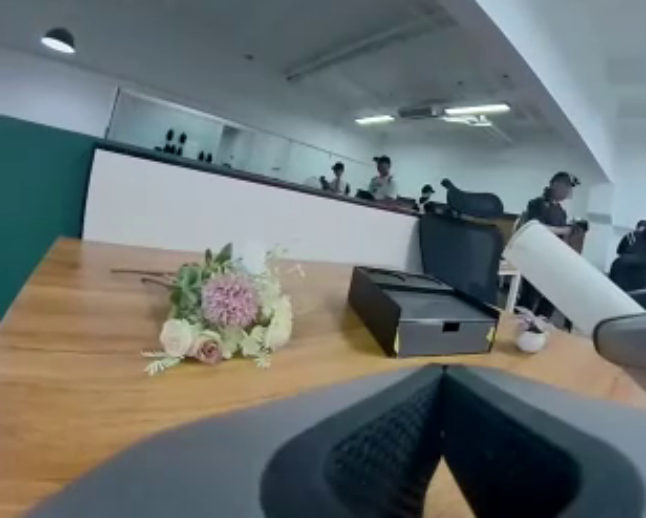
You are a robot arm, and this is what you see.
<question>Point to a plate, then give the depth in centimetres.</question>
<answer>I don't see any plate in this image.</answer>
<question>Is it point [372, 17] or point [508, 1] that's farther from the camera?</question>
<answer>I think point [372, 17].</answer>
